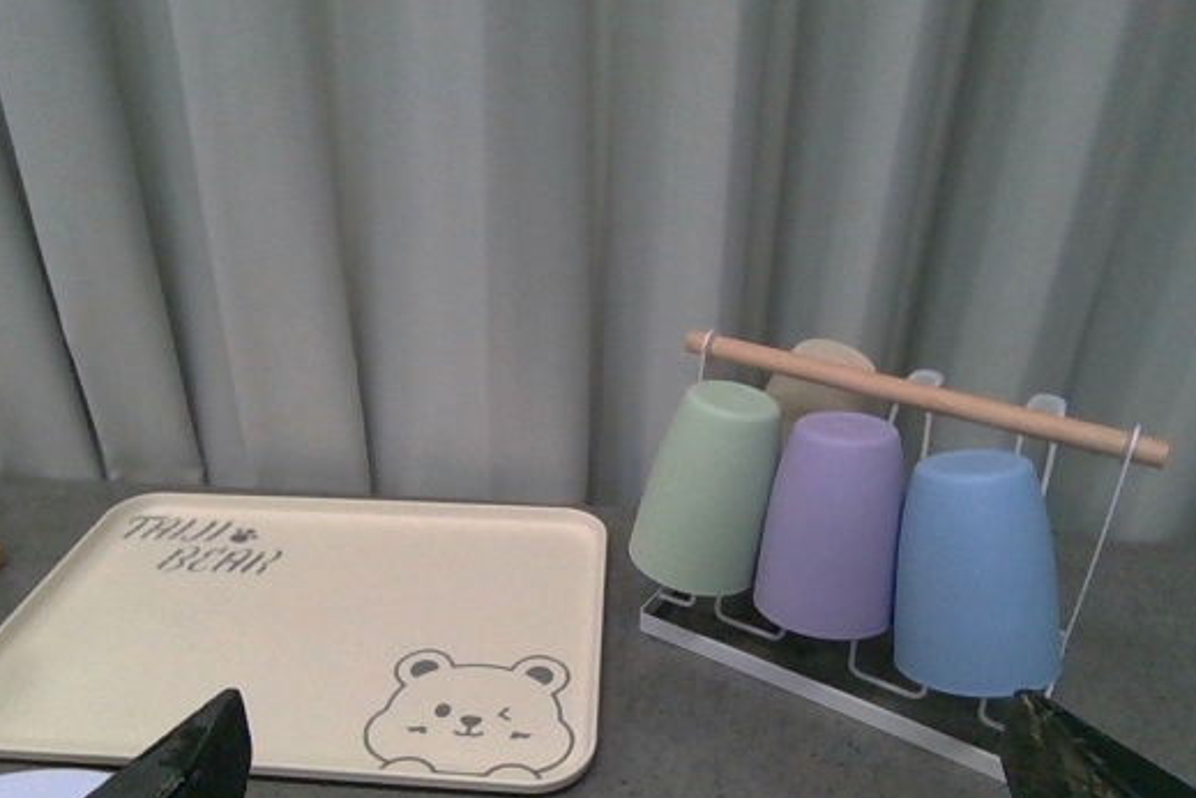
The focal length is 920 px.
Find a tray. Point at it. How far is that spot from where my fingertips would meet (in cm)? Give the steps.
Where the fingertips would meet: at (603, 713), depth ≈ 10.0 cm
Tray: at (404, 644), depth ≈ 57.5 cm
Forward = object depth - fingertip depth = 57.5 - 10.0 = 47.5 cm
Right of the fingertips ≈ -8.7 cm
Down from the fingertips ≈ 6.3 cm
Total distance = √(forward² + right² + down²) = √(47.5² + (-8.7)² + 6.3²) = 48.7 cm
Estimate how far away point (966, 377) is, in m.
0.665
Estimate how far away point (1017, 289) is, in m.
0.624
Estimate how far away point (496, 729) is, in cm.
51.0
